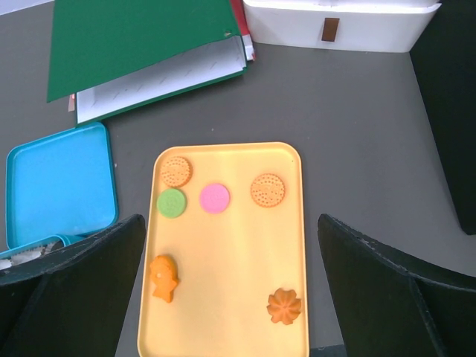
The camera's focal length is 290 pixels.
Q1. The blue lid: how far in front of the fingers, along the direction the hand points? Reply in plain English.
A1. About 209 mm, forward only.

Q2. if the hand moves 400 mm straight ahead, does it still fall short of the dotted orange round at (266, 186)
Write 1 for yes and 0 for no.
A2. 0

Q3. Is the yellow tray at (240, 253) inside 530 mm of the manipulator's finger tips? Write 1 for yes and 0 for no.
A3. 1

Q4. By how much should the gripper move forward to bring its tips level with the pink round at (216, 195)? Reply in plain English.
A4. 178 mm ahead.

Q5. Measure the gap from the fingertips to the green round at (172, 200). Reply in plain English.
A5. About 297 mm.

